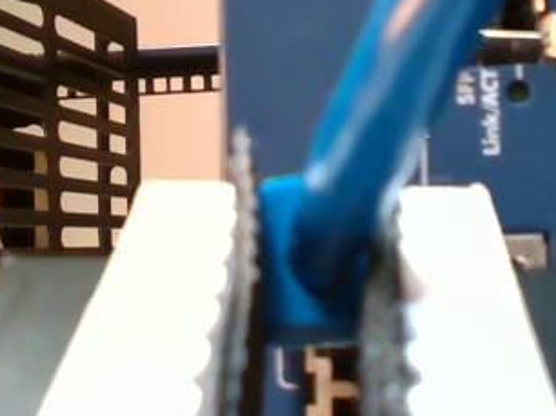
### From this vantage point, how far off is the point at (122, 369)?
8 centimetres

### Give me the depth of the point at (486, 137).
12 centimetres

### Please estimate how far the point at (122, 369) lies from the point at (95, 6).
47 centimetres

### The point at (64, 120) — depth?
49 centimetres

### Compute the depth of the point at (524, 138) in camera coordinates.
12 centimetres

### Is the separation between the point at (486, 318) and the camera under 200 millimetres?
Yep

